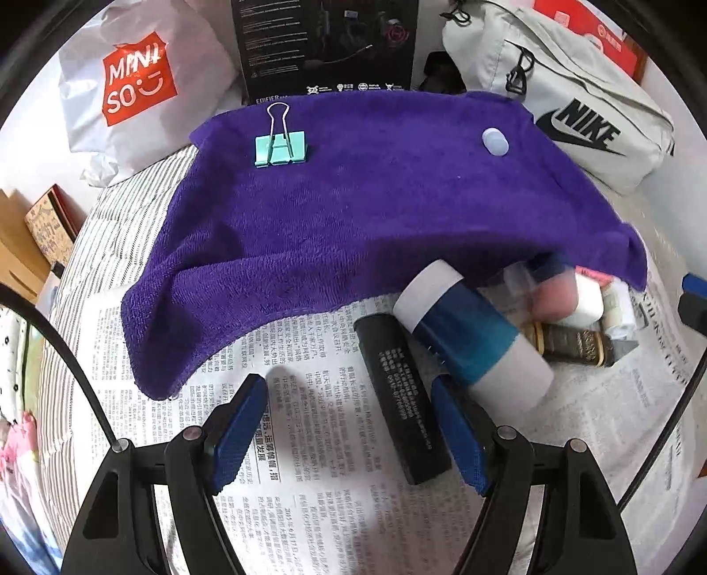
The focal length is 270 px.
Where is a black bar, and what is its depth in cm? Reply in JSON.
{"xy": [402, 397], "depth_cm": 10.9}
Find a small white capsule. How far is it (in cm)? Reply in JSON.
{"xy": [495, 141], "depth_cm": 19.3}
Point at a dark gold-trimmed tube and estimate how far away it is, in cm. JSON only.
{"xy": [574, 343], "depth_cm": 11.7}
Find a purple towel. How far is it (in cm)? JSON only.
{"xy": [353, 199], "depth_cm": 17.1}
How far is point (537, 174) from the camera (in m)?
0.20
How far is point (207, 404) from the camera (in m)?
0.12
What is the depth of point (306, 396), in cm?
12.1
